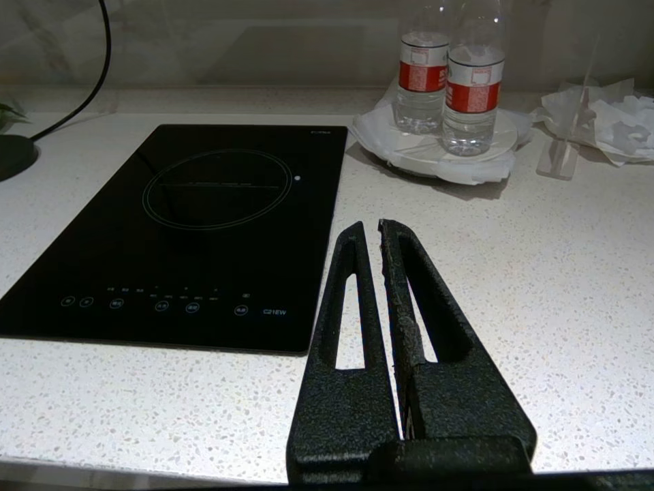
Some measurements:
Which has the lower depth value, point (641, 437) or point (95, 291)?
point (641, 437)
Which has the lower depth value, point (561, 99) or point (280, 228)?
point (280, 228)
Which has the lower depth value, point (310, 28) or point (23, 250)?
point (23, 250)
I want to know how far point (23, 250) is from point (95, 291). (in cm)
approx. 13.5 cm
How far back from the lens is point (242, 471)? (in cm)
approx. 30.3 cm
